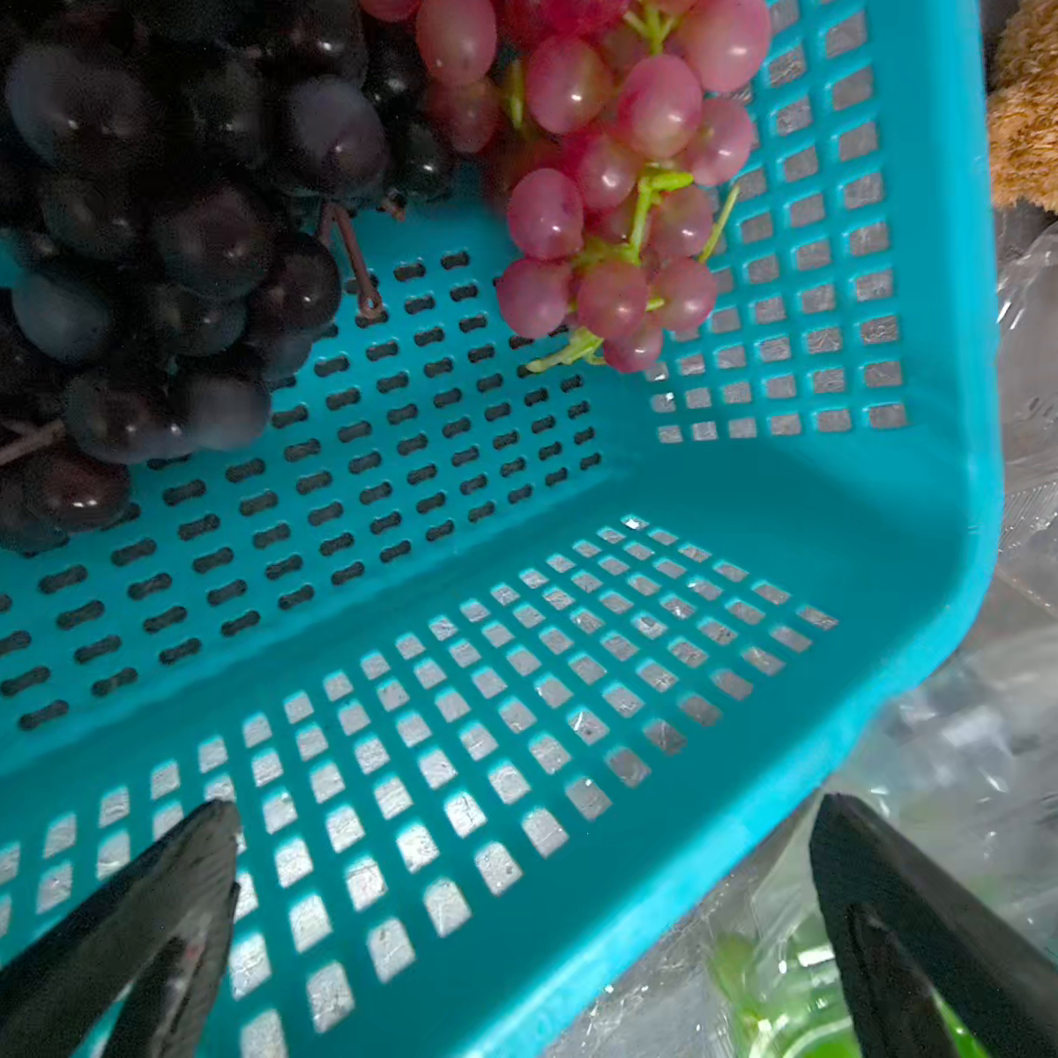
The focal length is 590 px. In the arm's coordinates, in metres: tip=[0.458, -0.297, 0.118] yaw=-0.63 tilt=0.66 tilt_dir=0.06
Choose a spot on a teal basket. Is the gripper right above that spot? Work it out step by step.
Teal basket: at (524, 626)
Where the gripper would land: (433, 736)
Gap right in the image ≈ 0.032 m
Gap up in the image ≈ 0.016 m
Image right, in the arm's axes = (cos(yaw), sin(yaw)) = (cos(-0.63), sin(-0.63)) = (0.808, -0.589)
Image up, in the arm's axes = (-sin(yaw), cos(yaw)) = (0.589, 0.808)
Move = gap right × image right + gap up × image up = 0.032 × (0.808, -0.589) + 0.016 × (0.589, 0.808) = (0.035, -0.006) m
Target = tip + move = (0.458, -0.297) + (0.035, -0.006) = (0.493, -0.303) m
Length of the move = √(0.035² + (-0.006)²) = 0.036 m
Lined up (within 0.02 m)? 0.036 ≥ 0.02, so no
